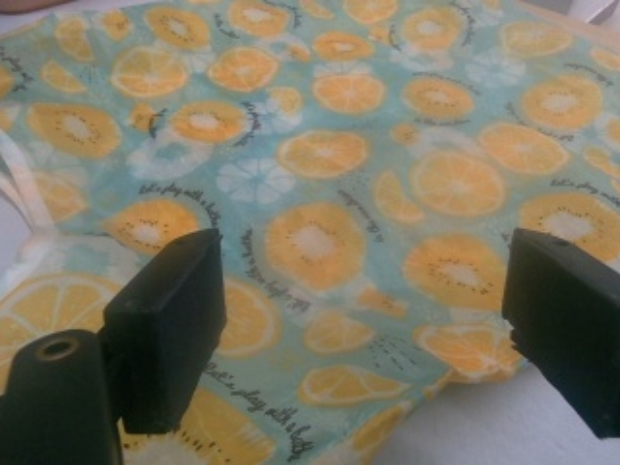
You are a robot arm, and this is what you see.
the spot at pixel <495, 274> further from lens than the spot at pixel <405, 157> no
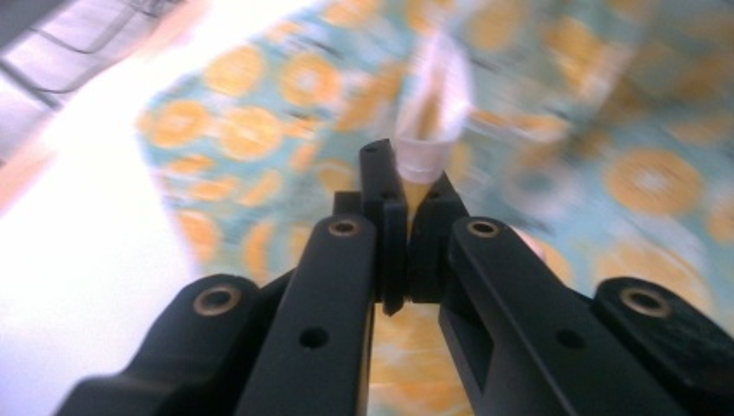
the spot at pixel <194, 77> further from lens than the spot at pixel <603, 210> yes
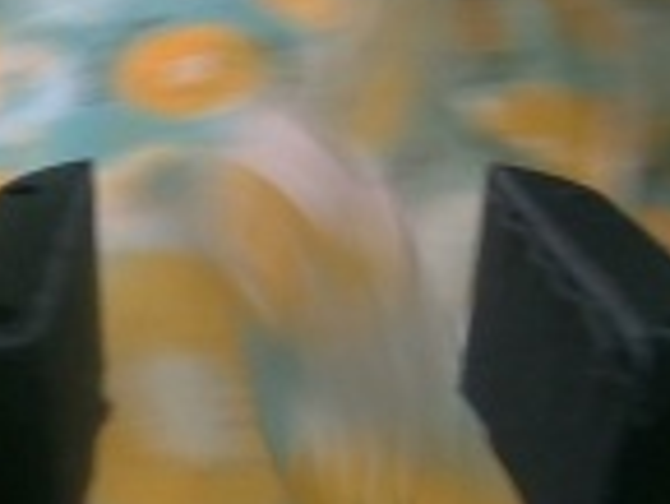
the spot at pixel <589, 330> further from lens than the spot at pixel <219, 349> no
